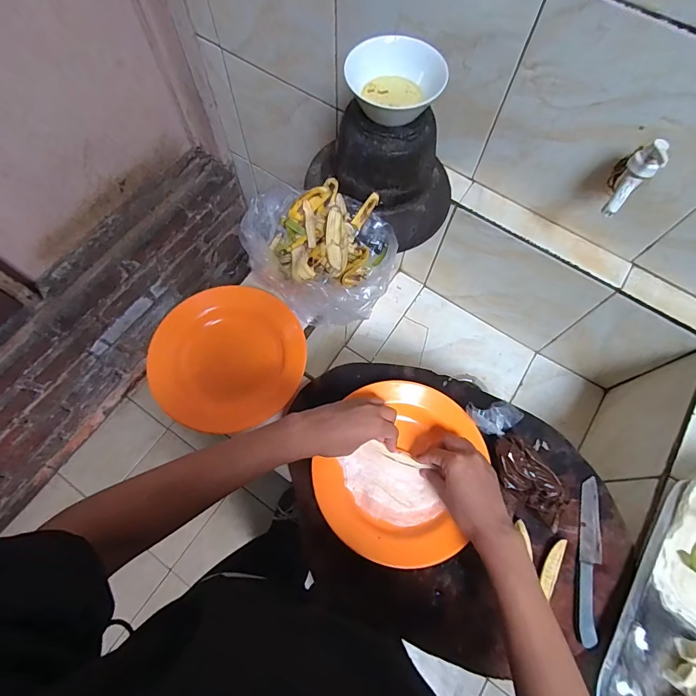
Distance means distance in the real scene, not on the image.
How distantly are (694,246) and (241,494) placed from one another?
4.016 ft

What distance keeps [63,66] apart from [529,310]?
1029 millimetres

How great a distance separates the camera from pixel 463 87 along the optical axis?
588mm

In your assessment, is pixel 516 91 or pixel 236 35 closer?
pixel 516 91

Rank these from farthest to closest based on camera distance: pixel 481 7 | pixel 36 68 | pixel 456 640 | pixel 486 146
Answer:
1. pixel 36 68
2. pixel 486 146
3. pixel 481 7
4. pixel 456 640

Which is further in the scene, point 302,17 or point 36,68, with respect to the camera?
point 36,68

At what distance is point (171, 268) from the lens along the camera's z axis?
3.907ft

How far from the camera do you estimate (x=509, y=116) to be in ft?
1.927

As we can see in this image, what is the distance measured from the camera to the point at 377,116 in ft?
1.720

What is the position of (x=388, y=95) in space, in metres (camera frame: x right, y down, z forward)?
(0.054, -0.341, 0.541)

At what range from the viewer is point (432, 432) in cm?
53.4

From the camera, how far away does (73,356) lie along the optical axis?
3.463 ft

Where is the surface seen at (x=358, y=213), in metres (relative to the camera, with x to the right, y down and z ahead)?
(0.016, -0.206, 0.609)

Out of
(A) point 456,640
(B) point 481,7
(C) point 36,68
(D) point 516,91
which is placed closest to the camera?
(A) point 456,640

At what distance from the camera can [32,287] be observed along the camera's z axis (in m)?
0.916

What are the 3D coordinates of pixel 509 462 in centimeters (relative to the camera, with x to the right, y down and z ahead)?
(20.2, 14.3, 49.7)

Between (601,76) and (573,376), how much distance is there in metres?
0.593

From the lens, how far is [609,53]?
46.1cm

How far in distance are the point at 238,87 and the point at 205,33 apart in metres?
0.109

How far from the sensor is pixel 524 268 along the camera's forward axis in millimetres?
725

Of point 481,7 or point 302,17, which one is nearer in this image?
point 481,7

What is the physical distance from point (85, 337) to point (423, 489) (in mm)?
987

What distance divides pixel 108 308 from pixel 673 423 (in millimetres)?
1241
